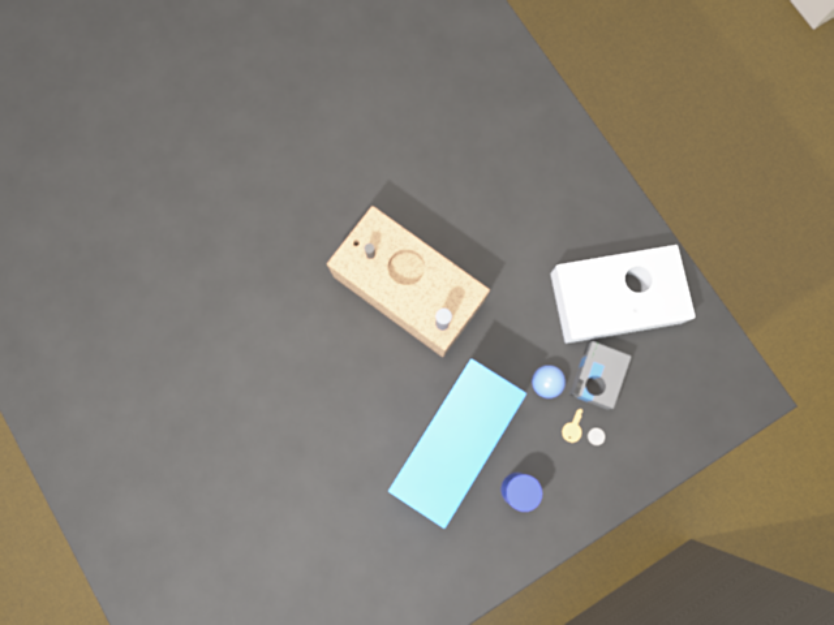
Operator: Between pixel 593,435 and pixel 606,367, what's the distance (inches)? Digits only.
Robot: 3
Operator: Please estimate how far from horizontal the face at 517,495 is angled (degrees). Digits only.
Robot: 0
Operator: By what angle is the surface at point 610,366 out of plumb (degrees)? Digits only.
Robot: 90
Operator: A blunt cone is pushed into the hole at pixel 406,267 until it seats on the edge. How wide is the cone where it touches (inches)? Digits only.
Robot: 2
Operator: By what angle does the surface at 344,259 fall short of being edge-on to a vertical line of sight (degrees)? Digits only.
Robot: 90
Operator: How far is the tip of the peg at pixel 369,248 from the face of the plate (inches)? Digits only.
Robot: 1
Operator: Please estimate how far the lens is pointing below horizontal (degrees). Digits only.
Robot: 80
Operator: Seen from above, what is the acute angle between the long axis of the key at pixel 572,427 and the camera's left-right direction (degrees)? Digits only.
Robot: 86
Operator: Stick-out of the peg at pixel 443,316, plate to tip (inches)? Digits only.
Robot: 2
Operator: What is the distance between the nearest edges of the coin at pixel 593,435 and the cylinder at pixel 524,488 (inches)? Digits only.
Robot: 3
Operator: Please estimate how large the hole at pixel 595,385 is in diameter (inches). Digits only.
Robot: 1
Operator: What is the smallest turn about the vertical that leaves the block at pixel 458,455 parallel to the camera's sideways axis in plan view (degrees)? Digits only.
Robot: 58
